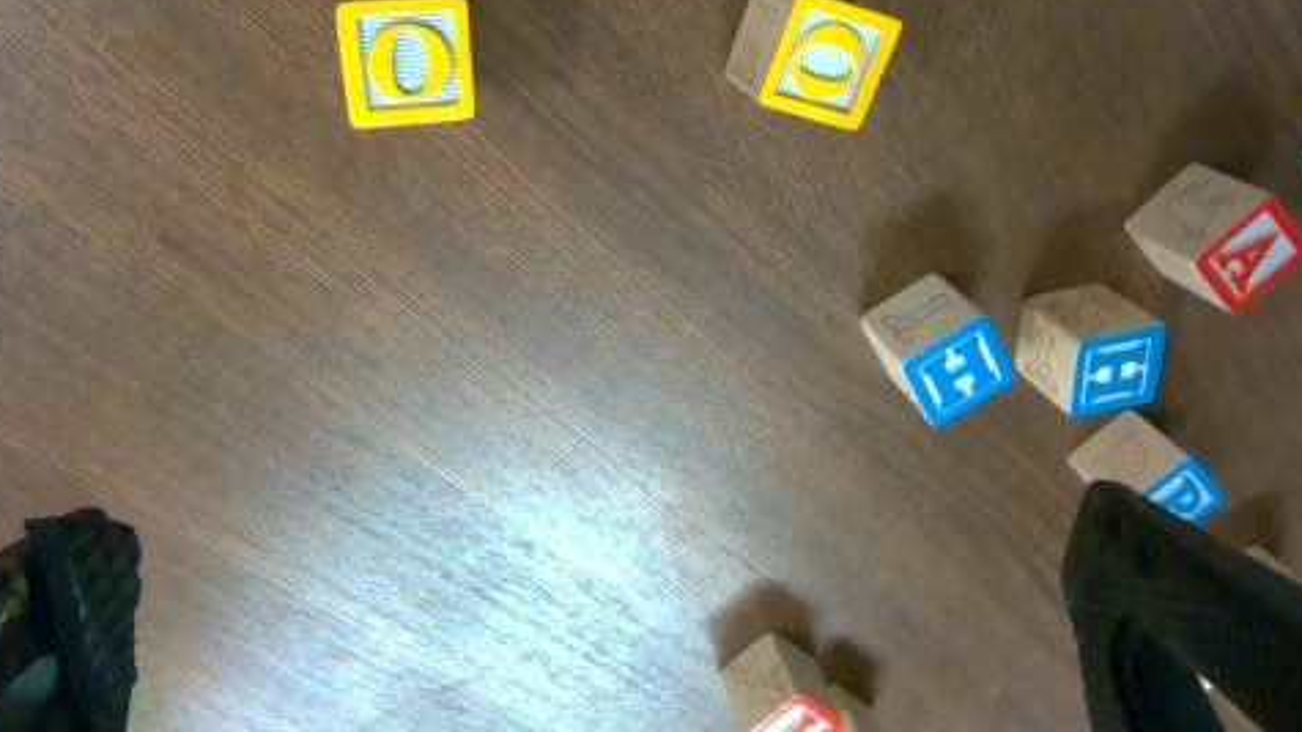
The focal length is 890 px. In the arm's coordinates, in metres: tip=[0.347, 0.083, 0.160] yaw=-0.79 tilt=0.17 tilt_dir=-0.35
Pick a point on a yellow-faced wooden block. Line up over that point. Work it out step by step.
Yellow-faced wooden block: pixel (398, 20)
Where the gripper would land: (480, 133)
Offset right in the picture ≈ -0.021 m
Offset up in the picture ≈ 0.036 m
Picture right, in the arm's axes = (cos(yaw), sin(yaw)) = (cos(-0.79), sin(-0.79)) = (0.704, -0.710)
Picture up, in the arm's axes = (-sin(yaw), cos(yaw)) = (0.710, 0.704)
Move = offset right × picture right + offset up × picture up = -0.021 × (0.704, -0.710) + 0.036 × (0.710, 0.704) = (0.011, 0.040) m
New position = tip + move = (0.347, 0.083) + (0.011, 0.040) = (0.358, 0.123) m
Length of the move = √(0.011² + 0.040²) = 0.041 m
Lined up already (within 0.02 m)? 0.041 ≥ 0.02, so no
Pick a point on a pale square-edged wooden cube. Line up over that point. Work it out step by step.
Pale square-edged wooden cube: pixel (1086, 335)
Where the gripper would land: (480, 133)
Offset right in the picture ≈ 0.186 m
Offset up in the picture ≈ -0.063 m
Picture right, in the arm's axes = (cos(yaw), sin(yaw)) = (cos(-0.79), sin(-0.79)) = (0.704, -0.710)
Picture up, in the arm's axes = (-sin(yaw), cos(yaw)) = (0.710, 0.704)
Move = offset right × picture right + offset up × picture up = 0.186 × (0.704, -0.710) + (-0.063) × (0.710, 0.704) = (0.086, -0.176) m
New position = tip + move = (0.347, 0.083) + (0.086, -0.176) = (0.433, -0.093) m
Length of the move = √(0.086² + (-0.176)²) = 0.196 m
Lined up already (within 0.02 m)? 0.196 ≥ 0.02, so no
